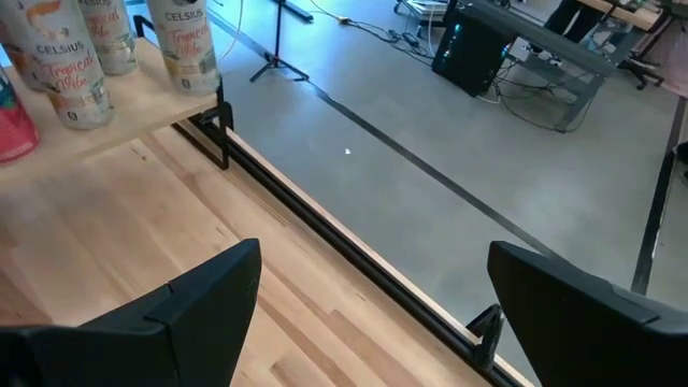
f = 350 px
Packing a shelf left to right in the order shown in the photo, does the red can at (17,128) go in before or after the white can at (180,19)?
a: before
b: after
a
Placing a thin print of this photo face down on a lightbox and looking down through the paper, which side would the white can at (180,19) appear on: left or right?
a: left
b: right
b
Using clock directions with 12 straight ahead, is the silver can at (60,48) nearer 3 o'clock or 9 o'clock for someone in front of the camera facing it?
a: 3 o'clock
b: 9 o'clock
a
When adding a border on one side to centre the silver can at (60,48), which side gets the border, left or right?
a: left
b: right
a
Trimming the image from the top edge downward, which of the red can at (17,128) or the silver can at (60,48) stays visible longer?
a: the red can
b: the silver can
a
If rows were numbered upward starting from the bottom edge, which of the red can at (17,128) or the silver can at (60,48) would be in a higher-numbered row?
a: the red can
b: the silver can
b
